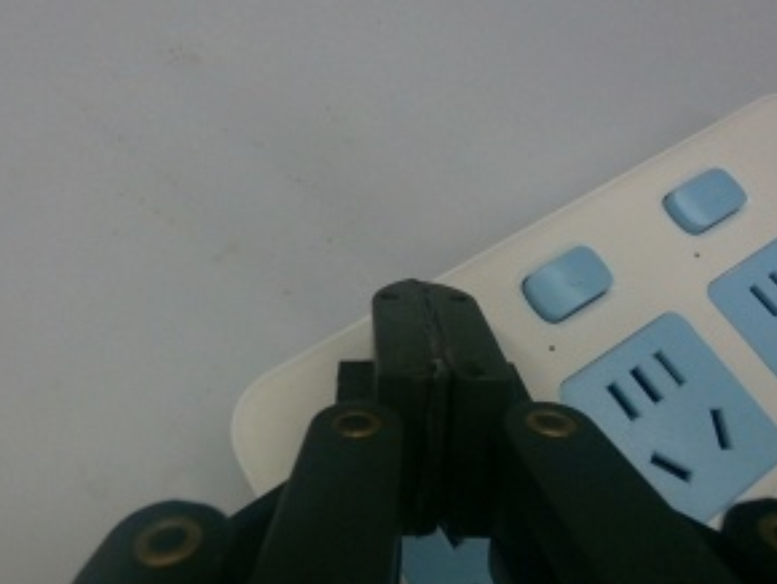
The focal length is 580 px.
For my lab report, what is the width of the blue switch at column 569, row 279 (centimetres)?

1.1 centimetres

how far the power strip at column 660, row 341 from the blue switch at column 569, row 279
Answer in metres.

0.022 metres

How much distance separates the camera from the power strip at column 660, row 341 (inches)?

4.6 inches

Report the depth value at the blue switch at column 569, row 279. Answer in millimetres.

120 millimetres

